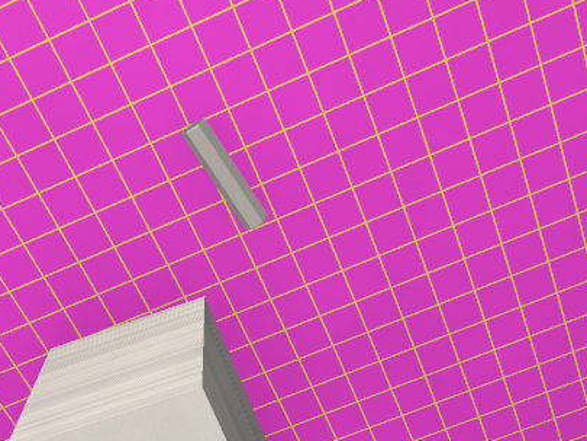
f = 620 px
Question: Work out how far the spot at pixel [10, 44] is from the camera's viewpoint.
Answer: Roughly 161 mm from the viewpoint.

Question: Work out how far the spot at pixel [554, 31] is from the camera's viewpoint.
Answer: Roughly 178 mm from the viewpoint.

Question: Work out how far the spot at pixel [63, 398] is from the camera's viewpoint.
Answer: Roughly 165 mm from the viewpoint.

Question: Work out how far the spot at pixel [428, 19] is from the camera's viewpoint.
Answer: Roughly 173 mm from the viewpoint.

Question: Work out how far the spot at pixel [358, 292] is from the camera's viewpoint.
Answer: Roughly 200 mm from the viewpoint.

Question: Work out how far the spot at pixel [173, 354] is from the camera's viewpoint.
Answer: Roughly 168 mm from the viewpoint.

